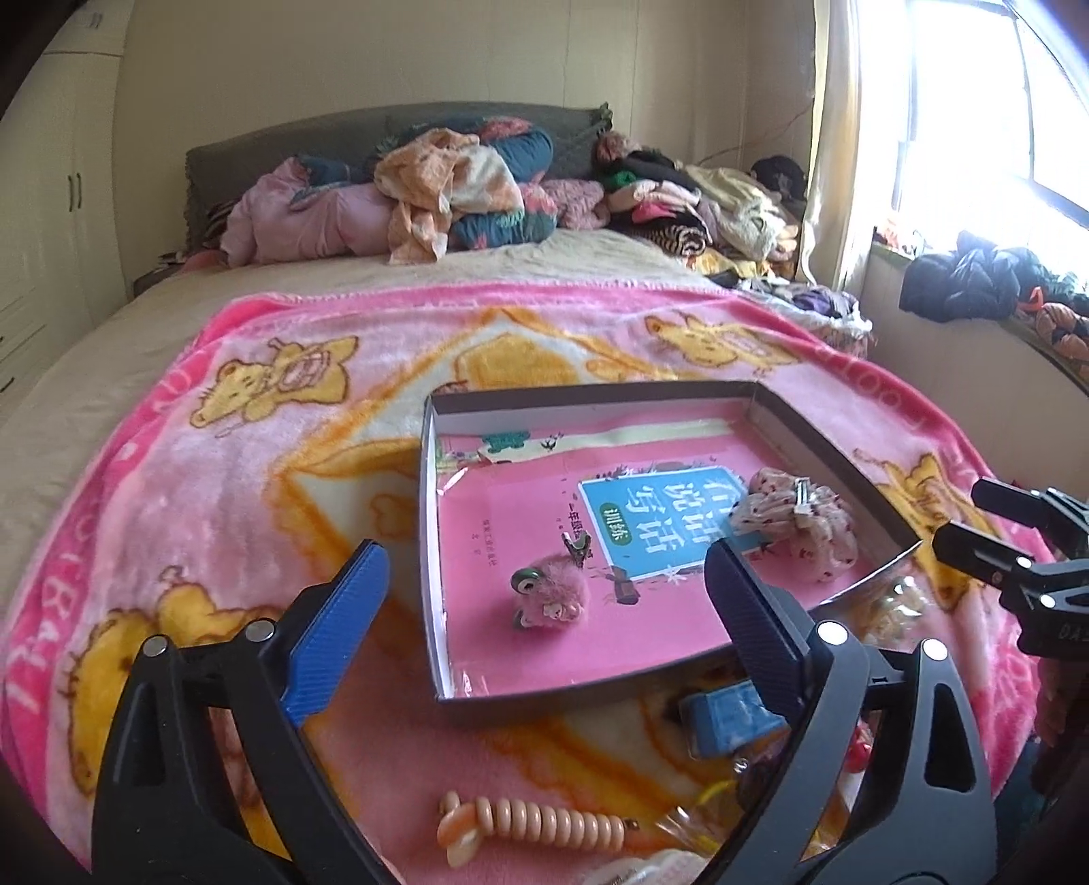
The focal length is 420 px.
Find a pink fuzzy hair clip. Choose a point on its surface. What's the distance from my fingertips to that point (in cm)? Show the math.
Where the fingertips would meet: at (542, 543), depth ≈ 13.1 cm
Pink fuzzy hair clip: at (553, 591), depth ≈ 18.1 cm
Ahead = object depth − fingertip depth = 18.1 − 13.1 = 5.0 cm
Right of the fingertips ≈ 0.5 cm
Down from the fingertips ≈ 3.7 cm
Straight-line distance = √(ahead² + right² + down²) = √(5.0² + 0.5² + 3.7²) = 6.2 cm
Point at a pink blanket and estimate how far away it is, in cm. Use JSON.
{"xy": [273, 450], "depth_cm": 29.4}
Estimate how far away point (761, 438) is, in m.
0.350
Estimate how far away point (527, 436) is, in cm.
33.0
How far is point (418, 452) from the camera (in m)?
0.311
